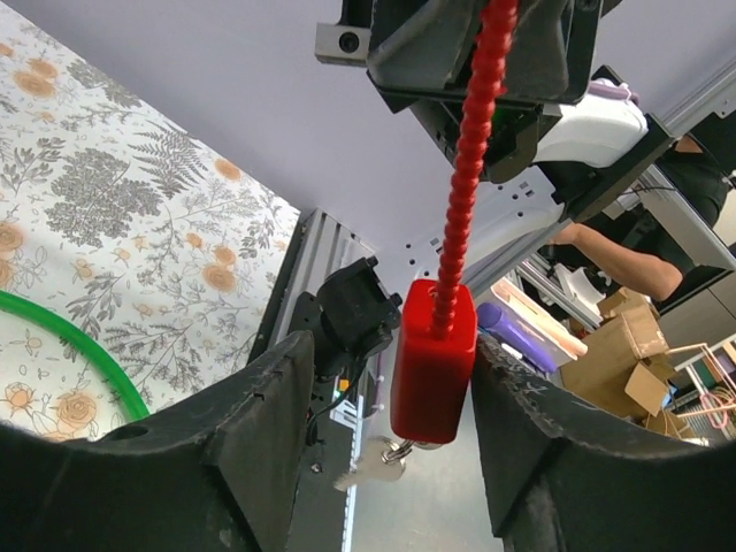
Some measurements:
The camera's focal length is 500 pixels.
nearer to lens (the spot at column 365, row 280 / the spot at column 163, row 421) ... the spot at column 163, row 421
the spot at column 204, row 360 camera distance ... 0.50 meters
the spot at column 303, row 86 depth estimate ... 0.71 meters
